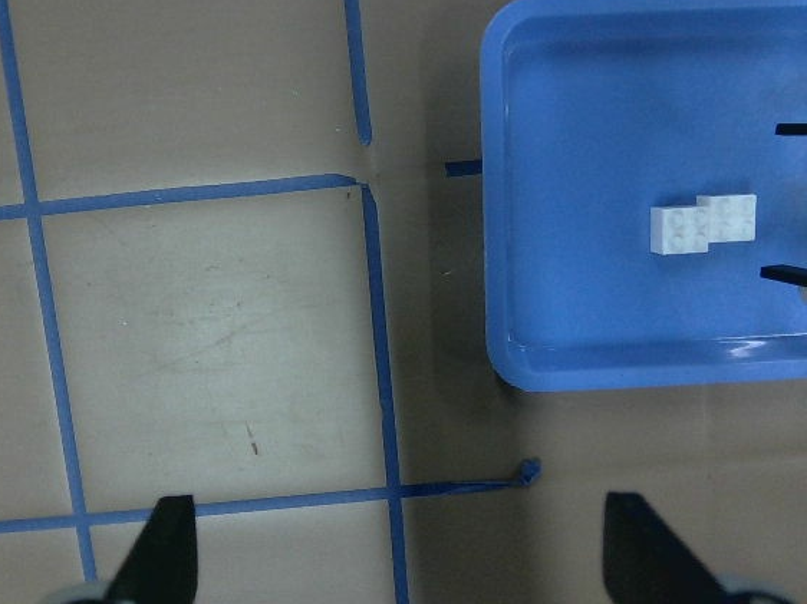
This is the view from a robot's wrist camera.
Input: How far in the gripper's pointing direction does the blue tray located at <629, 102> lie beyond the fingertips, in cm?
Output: Roughly 32.3 centimeters ahead of the tips.
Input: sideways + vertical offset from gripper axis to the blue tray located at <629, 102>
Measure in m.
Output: Shift 0.184 meters to the right and 0.137 meters up.
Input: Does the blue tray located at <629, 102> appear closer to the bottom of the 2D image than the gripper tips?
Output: No.
